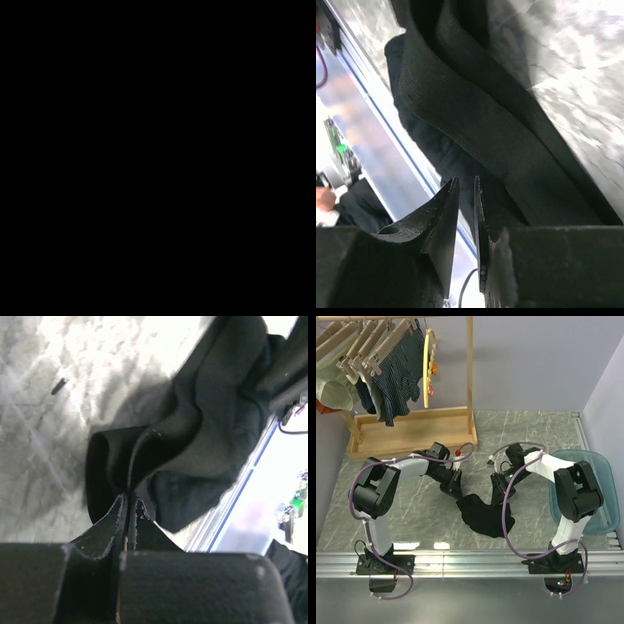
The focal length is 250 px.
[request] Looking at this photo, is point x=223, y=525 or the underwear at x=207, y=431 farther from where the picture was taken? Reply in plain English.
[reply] Probably point x=223, y=525.
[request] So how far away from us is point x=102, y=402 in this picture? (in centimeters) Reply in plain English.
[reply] Point x=102, y=402 sits about 14.8 cm away.
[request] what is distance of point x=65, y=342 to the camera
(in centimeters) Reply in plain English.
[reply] The camera is 12.0 cm from point x=65, y=342.
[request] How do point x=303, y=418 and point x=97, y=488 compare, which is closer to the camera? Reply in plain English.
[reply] Looks like point x=97, y=488.
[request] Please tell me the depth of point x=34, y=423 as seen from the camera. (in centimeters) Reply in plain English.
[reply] It's 12.2 cm away.
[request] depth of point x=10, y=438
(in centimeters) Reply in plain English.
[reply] Somewhere near 11.6 cm.
